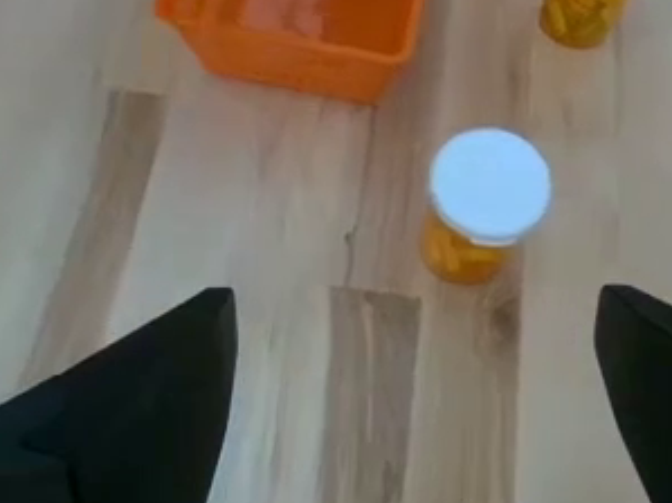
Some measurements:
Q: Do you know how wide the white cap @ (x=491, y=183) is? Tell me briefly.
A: Roughly 4.4 cm.
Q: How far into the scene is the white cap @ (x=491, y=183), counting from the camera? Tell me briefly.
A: I'd say 27.0 cm.
